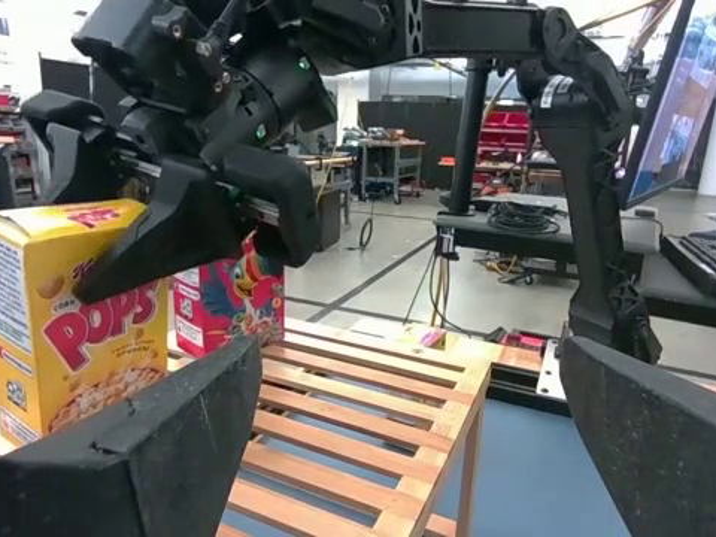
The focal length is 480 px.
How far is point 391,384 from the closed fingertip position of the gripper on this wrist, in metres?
0.230

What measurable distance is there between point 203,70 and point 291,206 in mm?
85

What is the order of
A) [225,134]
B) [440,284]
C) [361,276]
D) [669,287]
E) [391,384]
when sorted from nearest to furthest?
[225,134] → [391,384] → [669,287] → [440,284] → [361,276]

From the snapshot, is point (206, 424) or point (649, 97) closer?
point (206, 424)

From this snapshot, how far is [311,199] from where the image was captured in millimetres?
244

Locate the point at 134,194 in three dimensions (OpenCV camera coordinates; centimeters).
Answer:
(-13.4, -4.4, 29.3)

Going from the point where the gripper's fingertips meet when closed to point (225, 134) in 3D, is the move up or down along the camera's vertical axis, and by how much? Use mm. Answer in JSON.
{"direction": "up", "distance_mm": 94}

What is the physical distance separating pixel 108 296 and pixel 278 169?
4.05 inches

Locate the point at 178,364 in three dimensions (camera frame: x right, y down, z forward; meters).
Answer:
(-0.130, 0.070, 0.352)

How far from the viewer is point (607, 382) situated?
0.285 feet

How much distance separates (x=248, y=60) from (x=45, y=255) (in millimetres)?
164

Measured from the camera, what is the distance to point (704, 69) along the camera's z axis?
3.044ft

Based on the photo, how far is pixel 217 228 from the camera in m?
0.247

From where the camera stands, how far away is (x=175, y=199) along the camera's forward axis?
232 millimetres

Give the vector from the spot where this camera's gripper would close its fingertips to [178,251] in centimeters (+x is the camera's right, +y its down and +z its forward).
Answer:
(-10.4, -2.9, 13.8)

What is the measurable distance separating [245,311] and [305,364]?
0.195ft

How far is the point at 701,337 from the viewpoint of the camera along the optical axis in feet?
9.511

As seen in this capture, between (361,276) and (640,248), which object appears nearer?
(640,248)

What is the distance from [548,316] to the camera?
9.968 ft

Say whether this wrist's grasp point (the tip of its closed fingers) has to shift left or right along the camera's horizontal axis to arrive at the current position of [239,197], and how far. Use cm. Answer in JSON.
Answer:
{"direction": "left", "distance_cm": 7.2}

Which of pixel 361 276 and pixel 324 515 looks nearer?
pixel 324 515

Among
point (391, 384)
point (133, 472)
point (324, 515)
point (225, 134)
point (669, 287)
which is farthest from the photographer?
point (669, 287)

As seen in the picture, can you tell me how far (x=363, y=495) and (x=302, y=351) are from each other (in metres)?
0.171

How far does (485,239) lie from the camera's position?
3.445 feet

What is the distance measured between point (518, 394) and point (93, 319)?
0.521 meters

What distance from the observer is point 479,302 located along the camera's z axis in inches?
129.13

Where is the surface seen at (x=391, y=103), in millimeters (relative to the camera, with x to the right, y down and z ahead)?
(401, -1961, 5755)
